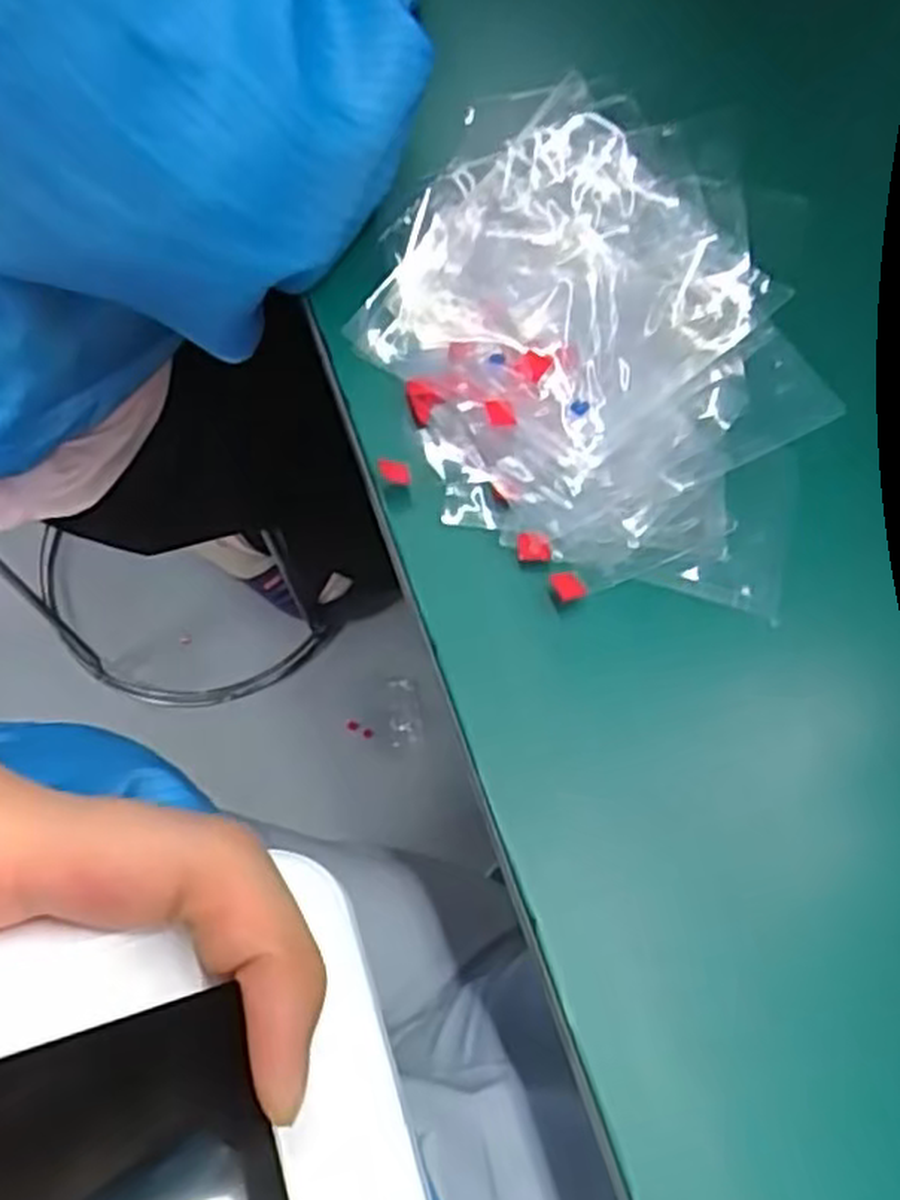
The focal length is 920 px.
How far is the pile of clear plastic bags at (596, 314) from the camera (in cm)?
28.6
